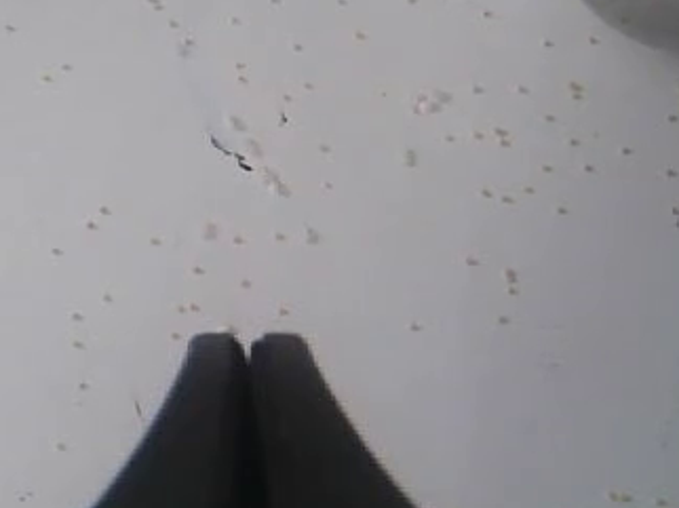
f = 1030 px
is the camera less than 0.1 metres away from pixel (251, 315)
Yes or no?
no

How far apart are pixel (251, 315) and pixel (530, 47) in real space, point to point (m)?
0.101 metres

Depth estimate for pixel (530, 47), please. I need it in m.
0.276 metres

